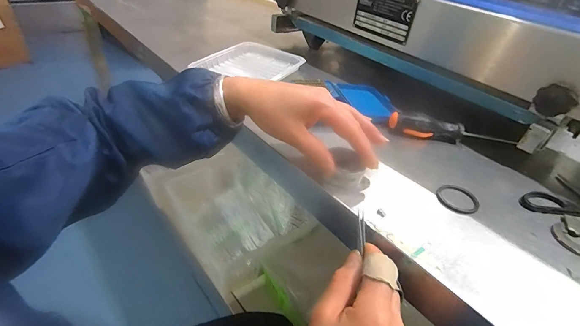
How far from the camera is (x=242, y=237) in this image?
2.844 ft

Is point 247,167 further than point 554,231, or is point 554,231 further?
point 247,167

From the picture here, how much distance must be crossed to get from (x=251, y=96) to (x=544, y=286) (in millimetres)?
303

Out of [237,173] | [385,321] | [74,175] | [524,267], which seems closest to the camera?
[385,321]

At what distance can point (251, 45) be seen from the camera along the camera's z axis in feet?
1.967

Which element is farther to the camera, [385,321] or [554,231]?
[554,231]

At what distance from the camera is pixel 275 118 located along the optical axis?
0.305 m

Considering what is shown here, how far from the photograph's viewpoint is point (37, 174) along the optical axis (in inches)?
11.06

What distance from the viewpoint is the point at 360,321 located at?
22.2cm

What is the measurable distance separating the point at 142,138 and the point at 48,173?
0.287ft

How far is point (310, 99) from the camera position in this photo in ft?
0.994

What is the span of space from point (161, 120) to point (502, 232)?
357 mm

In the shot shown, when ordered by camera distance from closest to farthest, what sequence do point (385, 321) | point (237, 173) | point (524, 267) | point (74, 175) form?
point (385, 321)
point (524, 267)
point (74, 175)
point (237, 173)

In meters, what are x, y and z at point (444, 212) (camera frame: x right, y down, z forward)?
(0.156, 0.050, 0.315)

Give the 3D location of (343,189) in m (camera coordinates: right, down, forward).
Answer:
(0.056, 0.028, 0.326)

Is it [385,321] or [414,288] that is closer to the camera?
[385,321]

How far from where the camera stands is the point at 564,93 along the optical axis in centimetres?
35.1

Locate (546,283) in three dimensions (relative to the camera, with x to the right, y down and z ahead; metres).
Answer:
(0.215, 0.101, 0.262)

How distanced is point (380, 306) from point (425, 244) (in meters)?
0.083

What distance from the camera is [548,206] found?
1.092ft

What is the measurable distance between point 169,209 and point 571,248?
98.2 centimetres

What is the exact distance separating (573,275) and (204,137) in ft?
1.183

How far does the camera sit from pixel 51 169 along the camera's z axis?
0.951 ft
